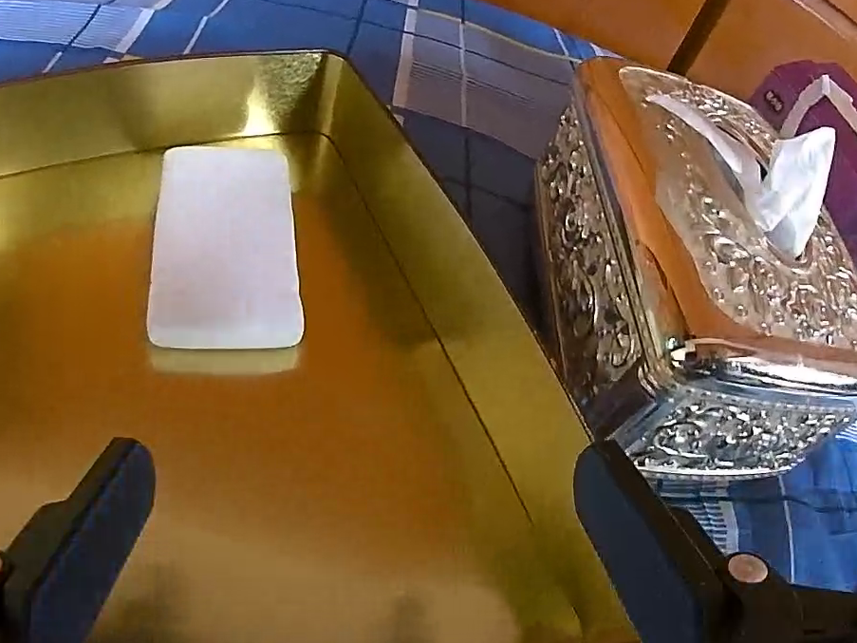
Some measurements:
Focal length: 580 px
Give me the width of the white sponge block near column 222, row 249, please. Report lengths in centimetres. Roughly 6 cm.
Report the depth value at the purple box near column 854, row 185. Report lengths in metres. Roughly 0.21 m.
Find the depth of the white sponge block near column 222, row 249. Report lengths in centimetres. Roughly 22 cm.
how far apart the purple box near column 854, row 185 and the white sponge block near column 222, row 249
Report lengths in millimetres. Roughly 301 mm.
